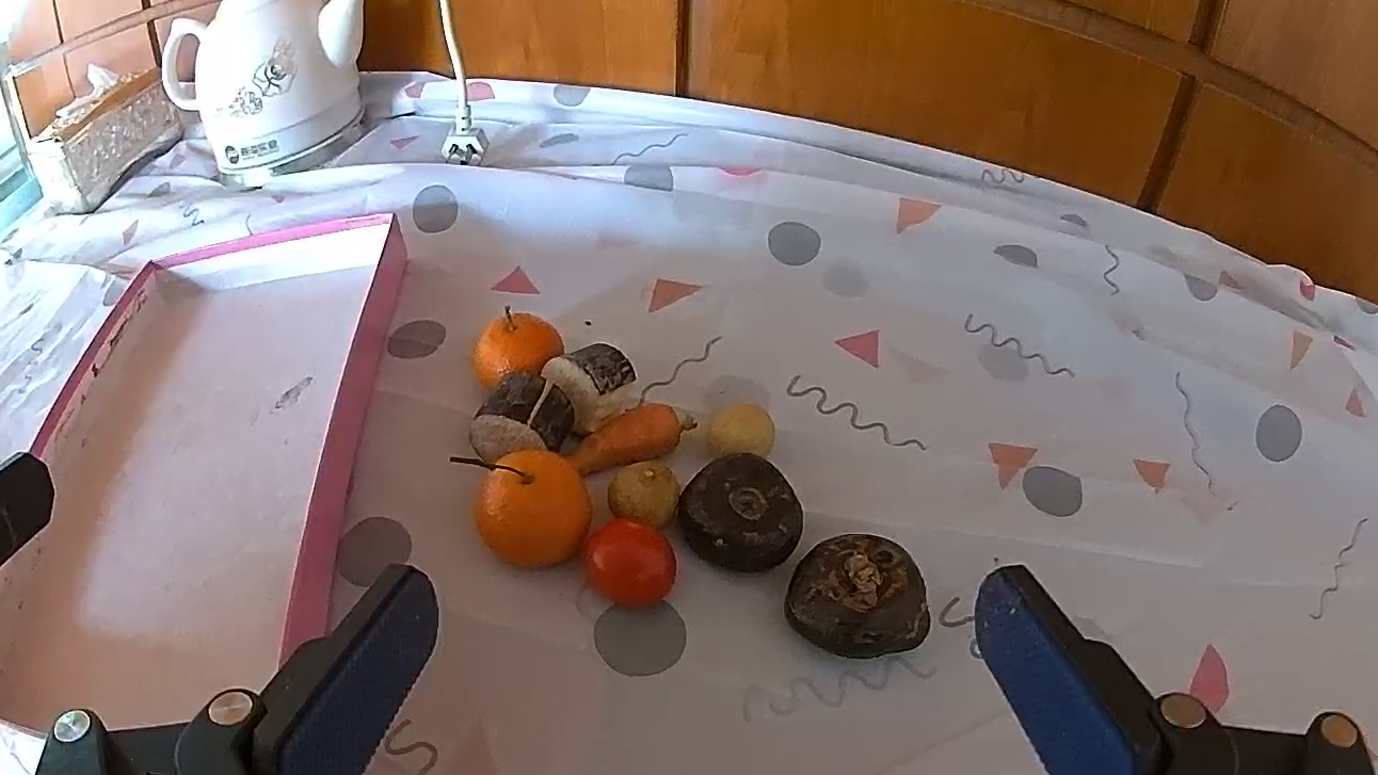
Please say whether the red tomato at (626, 555) appears left or right of the shallow pink-rimmed tray at (199, 436) in the photo.
Right.
To get the white electric kettle to the horizontal middle of the wrist-camera image, which way does it need to be moved sideways?
Right.
To place the big orange at (532, 503) at the shallow pink-rimmed tray at (199, 436), which direction across the image would it travel, left or right?
Left.
When the small carrot is moved over to the white electric kettle, does it end up farther from the camera or closer to it?
Farther.
For a robot that picked up the shallow pink-rimmed tray at (199, 436), which way would it carry it to reach the small carrot, left or right in the frame?
Right.
Direction in the image for moving the big orange at (532, 503) to the white electric kettle? Answer up or down.
Up.
